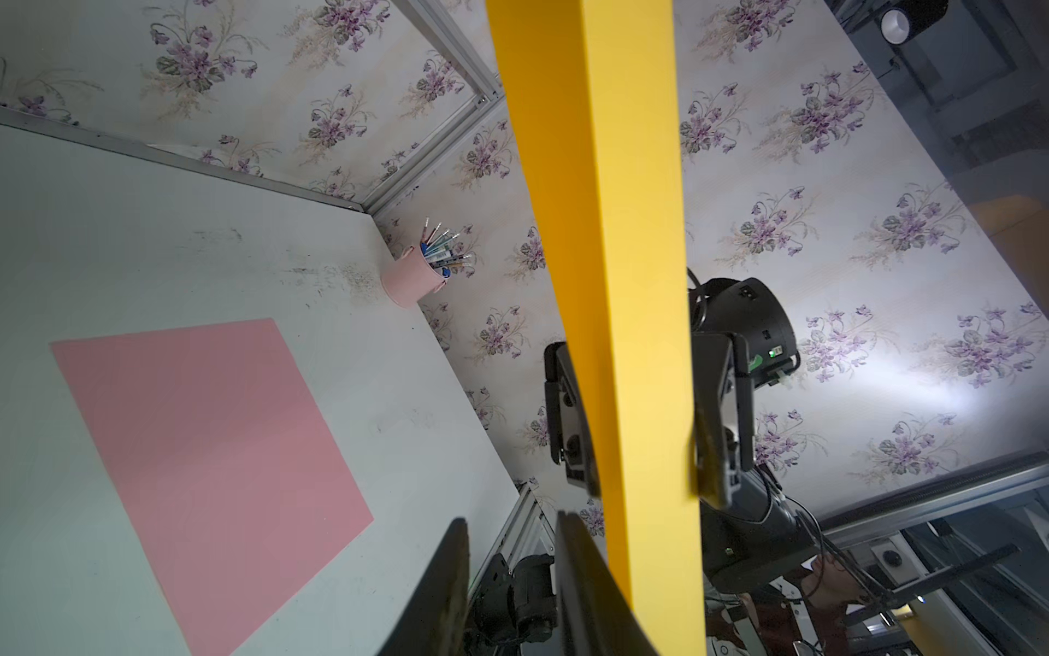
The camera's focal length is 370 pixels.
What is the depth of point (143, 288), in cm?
40.0
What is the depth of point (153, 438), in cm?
34.7
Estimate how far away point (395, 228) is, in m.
0.929
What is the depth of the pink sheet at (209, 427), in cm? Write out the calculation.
True size ≈ 29.7 cm
Opposite edges: (164, 330), (288, 599)
Apparent size = √((288 − 164)² + (599 − 330)²) = 296 px
Distance from the camera = focal length × true size / apparent size = 370 × 29.7 / 296 = 37.1 cm
